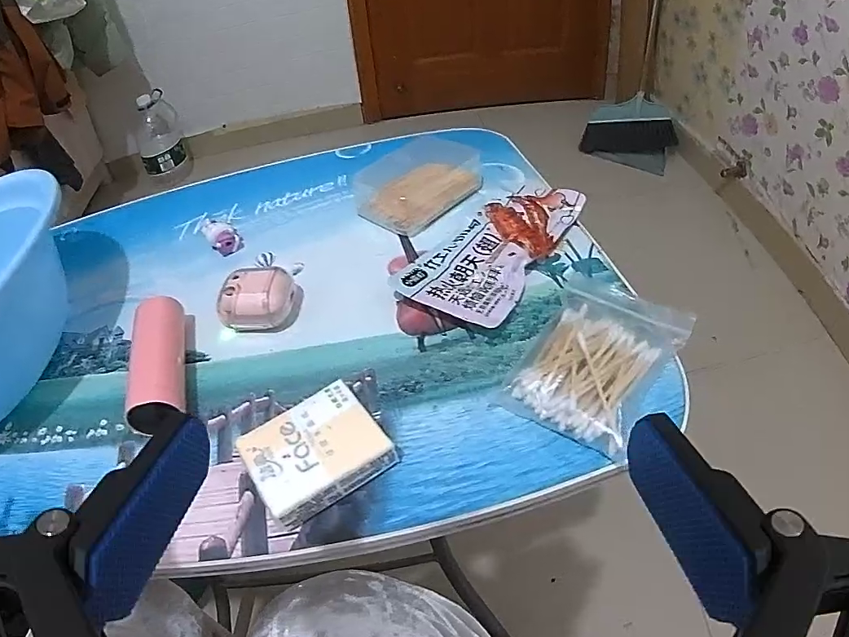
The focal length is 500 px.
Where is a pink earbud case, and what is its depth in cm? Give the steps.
Pixel: (259, 298)
Edges: (259, 265), (259, 332)
Apparent span = 332 − 265 = 67 px
Actual span ≈ 4.2 cm
Depth = focal length × actual span ÷ apparent span = 500 × 4.2 ÷ 67 = 31.3 cm
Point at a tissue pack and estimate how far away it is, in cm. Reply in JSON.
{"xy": [318, 459], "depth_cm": 21.0}
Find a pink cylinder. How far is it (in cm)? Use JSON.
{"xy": [157, 360], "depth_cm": 25.2}
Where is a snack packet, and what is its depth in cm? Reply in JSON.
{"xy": [481, 263], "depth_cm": 32.7}
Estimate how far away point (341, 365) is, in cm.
28.0
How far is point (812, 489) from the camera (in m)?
0.65
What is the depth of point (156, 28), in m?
1.36
